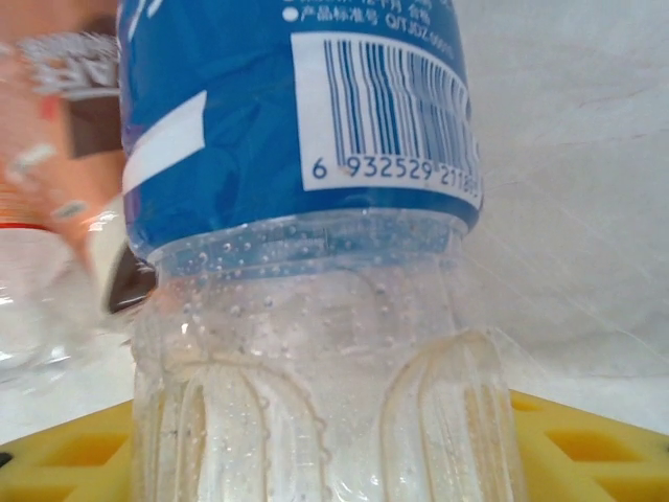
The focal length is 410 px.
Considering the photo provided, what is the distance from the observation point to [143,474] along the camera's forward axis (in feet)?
0.20

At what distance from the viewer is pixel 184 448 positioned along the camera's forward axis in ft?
0.20

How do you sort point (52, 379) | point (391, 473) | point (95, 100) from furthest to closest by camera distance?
point (52, 379), point (95, 100), point (391, 473)

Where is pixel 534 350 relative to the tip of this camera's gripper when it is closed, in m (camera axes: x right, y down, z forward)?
(0.065, -0.003, 0.040)

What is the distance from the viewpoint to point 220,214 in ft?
0.20

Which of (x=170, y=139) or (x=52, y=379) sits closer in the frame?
(x=170, y=139)

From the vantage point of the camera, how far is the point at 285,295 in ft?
0.20

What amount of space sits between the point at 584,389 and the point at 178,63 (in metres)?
0.14

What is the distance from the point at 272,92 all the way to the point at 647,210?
130 millimetres

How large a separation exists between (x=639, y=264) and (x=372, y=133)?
0.378 feet

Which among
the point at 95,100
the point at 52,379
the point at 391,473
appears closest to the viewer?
the point at 391,473

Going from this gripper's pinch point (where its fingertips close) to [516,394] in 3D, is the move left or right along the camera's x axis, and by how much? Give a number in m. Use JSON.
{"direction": "right", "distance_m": 0.037}

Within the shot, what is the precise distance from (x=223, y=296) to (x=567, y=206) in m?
0.12

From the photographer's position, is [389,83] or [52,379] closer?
[389,83]

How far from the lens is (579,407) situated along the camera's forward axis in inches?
5.07

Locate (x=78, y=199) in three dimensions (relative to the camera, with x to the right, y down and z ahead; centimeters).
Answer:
(-7.5, -1.6, 12.2)

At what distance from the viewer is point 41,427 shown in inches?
6.80

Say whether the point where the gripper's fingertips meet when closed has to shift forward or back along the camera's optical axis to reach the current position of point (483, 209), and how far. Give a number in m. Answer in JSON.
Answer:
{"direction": "forward", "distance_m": 0.047}

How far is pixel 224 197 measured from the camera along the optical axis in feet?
0.20

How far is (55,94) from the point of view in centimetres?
11.8

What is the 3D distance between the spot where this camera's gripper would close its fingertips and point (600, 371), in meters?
0.09

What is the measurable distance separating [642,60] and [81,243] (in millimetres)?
188

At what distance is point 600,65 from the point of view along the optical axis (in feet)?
0.44

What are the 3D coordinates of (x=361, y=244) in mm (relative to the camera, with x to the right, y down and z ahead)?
(5, -1, 61)

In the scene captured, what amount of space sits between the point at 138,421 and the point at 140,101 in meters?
0.05

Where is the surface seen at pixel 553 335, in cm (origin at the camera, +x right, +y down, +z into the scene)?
(7.3, 2.7, 13.2)
